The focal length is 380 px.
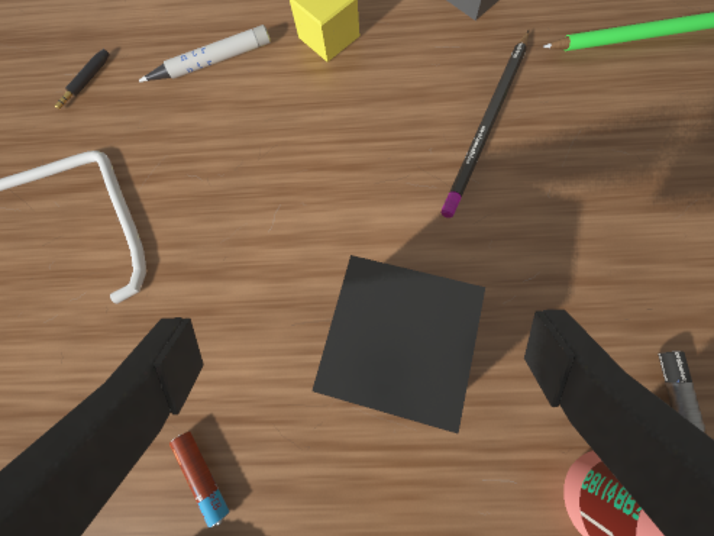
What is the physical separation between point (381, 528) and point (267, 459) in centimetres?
6.4

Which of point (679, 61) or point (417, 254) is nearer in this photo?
point (417, 254)

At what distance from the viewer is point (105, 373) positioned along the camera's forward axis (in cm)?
20.9

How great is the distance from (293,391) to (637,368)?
178mm

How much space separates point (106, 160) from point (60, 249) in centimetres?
6.2

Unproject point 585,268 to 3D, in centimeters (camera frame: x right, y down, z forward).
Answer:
(12.7, 0.0, 20.7)

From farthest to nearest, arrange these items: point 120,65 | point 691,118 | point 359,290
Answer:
point 120,65 → point 691,118 → point 359,290

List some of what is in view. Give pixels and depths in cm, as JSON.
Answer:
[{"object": "battery", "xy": [199, 478], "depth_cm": 18.3}, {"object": "pencil", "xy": [484, 129], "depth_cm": 22.6}, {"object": "bottle", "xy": [606, 506], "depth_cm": 14.8}, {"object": "marker", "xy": [210, 54], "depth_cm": 25.1}, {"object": "cube", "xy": [401, 342], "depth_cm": 14.8}, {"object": "plug", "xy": [83, 77], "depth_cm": 25.7}]

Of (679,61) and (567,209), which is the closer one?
(567,209)

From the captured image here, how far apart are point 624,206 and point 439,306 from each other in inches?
5.76

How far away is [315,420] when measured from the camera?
19.6 cm

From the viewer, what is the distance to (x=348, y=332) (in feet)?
0.49

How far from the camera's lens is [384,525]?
0.595ft

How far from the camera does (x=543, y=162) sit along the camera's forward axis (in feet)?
0.74

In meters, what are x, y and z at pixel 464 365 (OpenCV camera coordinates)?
(0.041, 0.037, 0.144)

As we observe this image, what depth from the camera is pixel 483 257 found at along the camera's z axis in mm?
213

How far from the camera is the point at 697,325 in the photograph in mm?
196

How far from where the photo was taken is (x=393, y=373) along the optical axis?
14.5 centimetres
